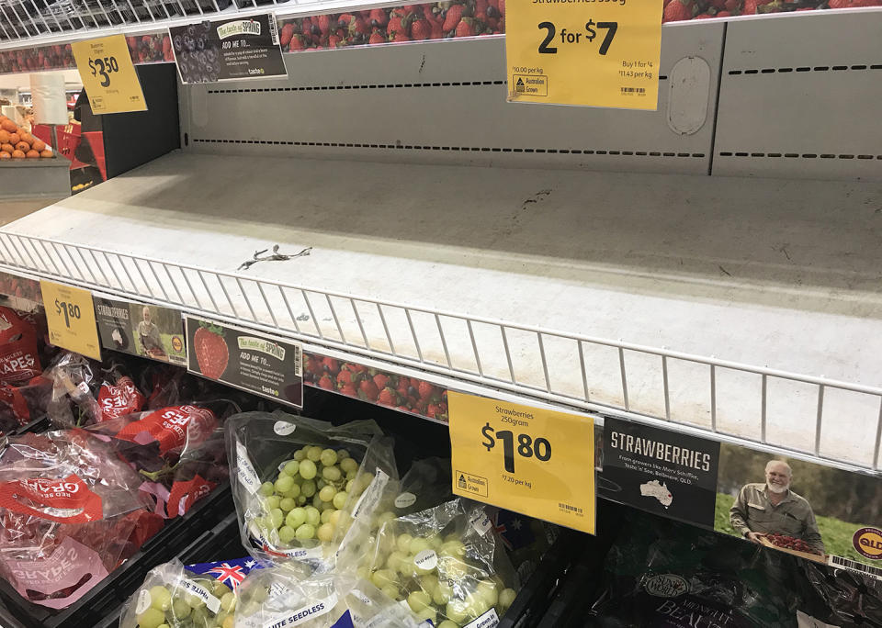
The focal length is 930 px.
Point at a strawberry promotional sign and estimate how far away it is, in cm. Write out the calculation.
Position in the image: (245, 360)
Opposite edges: (186, 337), (302, 383)
Size in pixels = sqrt((302 - 186)**2 + (383 - 337)**2) = 125 px
True size ~ 13.7 cm
Distance from the camera = focal length * true size / size in pixels = 930 * 13.7 / 125 = 101.9 cm
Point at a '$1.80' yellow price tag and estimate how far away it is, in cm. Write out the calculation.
Position in the image: (523, 459)
Opposite edges: (451, 420), (594, 496)
Size in pixels = sqrt((594 - 451)**2 + (496 - 420)**2) = 162 px
True size ~ 14.7 cm
Distance from the camera = focal length * true size / size in pixels = 930 * 14.7 / 162 = 84.4 cm
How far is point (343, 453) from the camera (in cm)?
123.9
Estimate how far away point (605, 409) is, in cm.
79.0
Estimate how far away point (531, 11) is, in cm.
83.2
